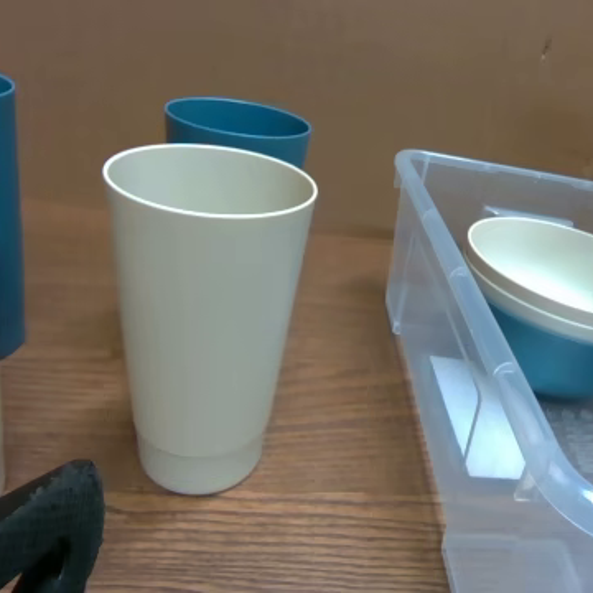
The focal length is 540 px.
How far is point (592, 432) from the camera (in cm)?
38.9
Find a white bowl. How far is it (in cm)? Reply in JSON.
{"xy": [555, 266], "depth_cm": 47.4}
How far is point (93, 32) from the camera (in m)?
0.48
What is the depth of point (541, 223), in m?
0.47
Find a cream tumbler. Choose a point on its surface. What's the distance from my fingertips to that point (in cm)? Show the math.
Where the fingertips would meet: at (364, 488), depth ~ 9.5 cm
Cream tumbler: at (182, 257), depth ~ 20.4 cm
Forward = object depth - fingertip depth = 20.4 - 9.5 = 10.9 cm
Right of the fingertips ~ -7.1 cm
Down from the fingertips ~ -4.9 cm
Total distance = sqrt(forward**2 + right**2 + down**2) = sqrt(10.9**2 + (-7.1)**2 + (-4.9)**2) = 13.9 cm
